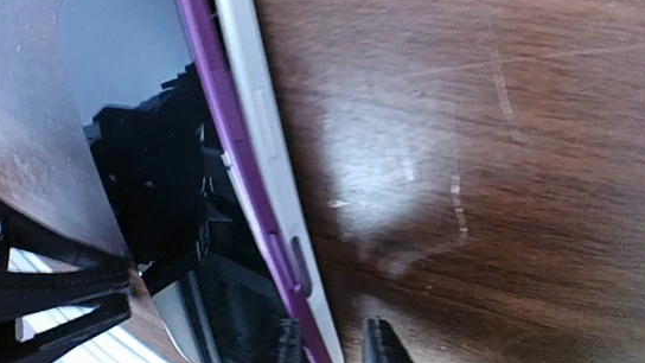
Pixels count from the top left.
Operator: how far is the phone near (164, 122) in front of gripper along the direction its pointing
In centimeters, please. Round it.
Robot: 3 cm ahead.
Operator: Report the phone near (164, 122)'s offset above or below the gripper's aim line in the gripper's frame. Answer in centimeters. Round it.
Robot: The gripper's vertical error to the phone near (164, 122), expressed in its own frame, is 5 cm up.
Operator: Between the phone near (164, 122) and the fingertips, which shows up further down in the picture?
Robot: The fingertips are further down in the picture.
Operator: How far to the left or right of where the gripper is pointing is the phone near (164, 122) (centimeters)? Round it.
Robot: 4 cm left to line up with the phone near (164, 122).
